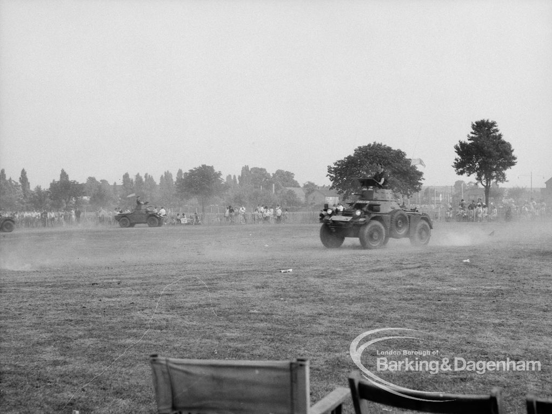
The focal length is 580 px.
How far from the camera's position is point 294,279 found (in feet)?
34.4

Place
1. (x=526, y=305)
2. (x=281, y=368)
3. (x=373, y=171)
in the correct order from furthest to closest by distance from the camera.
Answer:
1. (x=373, y=171)
2. (x=526, y=305)
3. (x=281, y=368)

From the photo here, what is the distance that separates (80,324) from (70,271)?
6110 millimetres

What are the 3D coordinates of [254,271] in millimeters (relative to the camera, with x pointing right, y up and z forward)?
(-434, -1321, 11899)

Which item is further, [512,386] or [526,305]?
[526,305]

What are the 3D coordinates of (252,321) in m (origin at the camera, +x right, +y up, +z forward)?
(-0.28, -1.38, 6.94)

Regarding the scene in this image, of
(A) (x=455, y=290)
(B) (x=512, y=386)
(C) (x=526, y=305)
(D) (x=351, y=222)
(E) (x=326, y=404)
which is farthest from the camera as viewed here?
(D) (x=351, y=222)

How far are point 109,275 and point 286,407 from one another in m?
9.82

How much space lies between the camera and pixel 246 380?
2439 millimetres

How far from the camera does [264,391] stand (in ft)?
7.98

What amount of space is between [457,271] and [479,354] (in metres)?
5.76

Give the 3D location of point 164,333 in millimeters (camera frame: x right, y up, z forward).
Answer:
(-1256, -1423, 6477)

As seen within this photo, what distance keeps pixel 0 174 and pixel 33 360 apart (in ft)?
6.71

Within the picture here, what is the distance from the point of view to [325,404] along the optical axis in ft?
9.57

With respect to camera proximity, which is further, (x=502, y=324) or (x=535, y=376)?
(x=502, y=324)

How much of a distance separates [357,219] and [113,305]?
10.0m

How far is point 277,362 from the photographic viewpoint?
7.70 ft

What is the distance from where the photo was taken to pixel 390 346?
18.8 ft

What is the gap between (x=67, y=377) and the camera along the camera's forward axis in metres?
5.06

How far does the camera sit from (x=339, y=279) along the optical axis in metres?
10.4

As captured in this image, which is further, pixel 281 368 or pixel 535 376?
pixel 535 376

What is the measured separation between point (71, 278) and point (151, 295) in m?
3.14

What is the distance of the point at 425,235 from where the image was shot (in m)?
18.8
